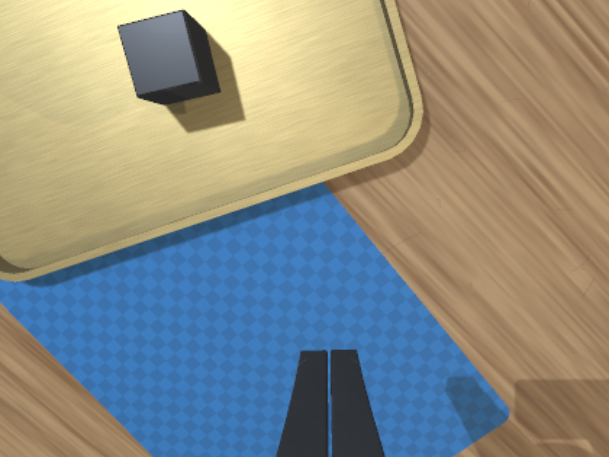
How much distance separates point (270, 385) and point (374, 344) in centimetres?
7.6

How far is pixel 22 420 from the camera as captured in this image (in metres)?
0.296

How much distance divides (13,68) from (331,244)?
0.704 feet

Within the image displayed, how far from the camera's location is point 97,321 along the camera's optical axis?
0.911 ft

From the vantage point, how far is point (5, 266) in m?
0.267

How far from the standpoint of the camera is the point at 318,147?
242 millimetres

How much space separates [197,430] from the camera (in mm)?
286

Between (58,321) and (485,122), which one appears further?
(58,321)

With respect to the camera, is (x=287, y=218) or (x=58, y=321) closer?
(x=287, y=218)

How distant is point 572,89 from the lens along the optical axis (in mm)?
227

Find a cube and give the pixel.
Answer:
(168, 58)

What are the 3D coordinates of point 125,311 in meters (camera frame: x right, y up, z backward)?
(-0.118, -0.055, -0.275)

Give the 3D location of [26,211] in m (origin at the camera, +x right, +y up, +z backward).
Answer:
(-0.173, 0.011, -0.265)

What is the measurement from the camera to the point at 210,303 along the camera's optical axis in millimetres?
269

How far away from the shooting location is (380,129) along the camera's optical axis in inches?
9.34

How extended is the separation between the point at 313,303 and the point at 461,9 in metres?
0.194

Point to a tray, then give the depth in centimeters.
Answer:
[144, 163], 25.3 centimeters

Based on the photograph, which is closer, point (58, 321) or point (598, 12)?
point (598, 12)

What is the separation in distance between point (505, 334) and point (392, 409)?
90 mm
